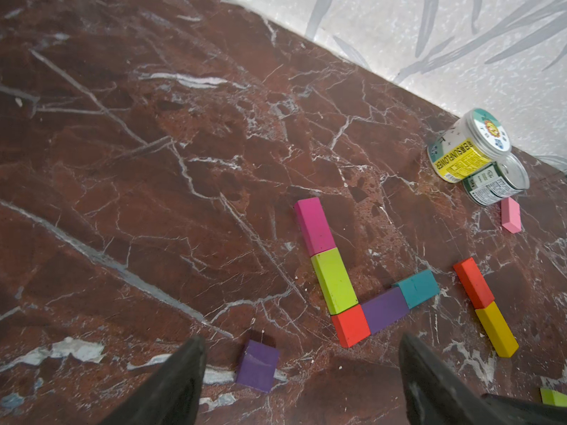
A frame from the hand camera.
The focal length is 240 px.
Operator: Tell me the horizontal and vertical moves to align the end effector with the purple block at (259, 357). Tell me briefly.
Robot: About 3.5 cm to the left and 10.4 cm down.
Operator: Compute the lateral displacement of the magenta block at (312, 219) from the center of the fingertips. Tell me briefly.
Robot: 1.2 cm to the right, roughly.
Operator: Which is more near to the fingers, the red block at (467, 270) or the teal block at (418, 287)? Answer in a sentence.
Robot: I'd say the teal block.
Operator: On which side, left or right, of the fingers is the lime green block at (328, 264)? Tell me briefly.
Robot: Right.
Operator: What is the depth gap between the gripper fingertips and the lime green block at (328, 264), along the approach direction only? Tell me briefly.
Robot: 14.2 cm ahead.
